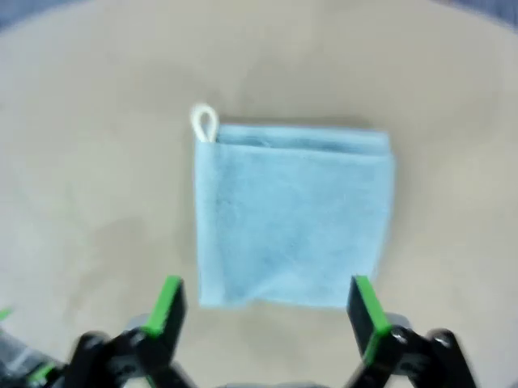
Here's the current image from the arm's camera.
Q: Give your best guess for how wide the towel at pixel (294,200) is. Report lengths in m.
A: 0.191
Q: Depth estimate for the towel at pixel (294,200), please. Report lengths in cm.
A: 27.3
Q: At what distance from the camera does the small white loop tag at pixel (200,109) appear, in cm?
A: 25.2
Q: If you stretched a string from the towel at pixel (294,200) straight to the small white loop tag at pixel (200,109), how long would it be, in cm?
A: 12.0
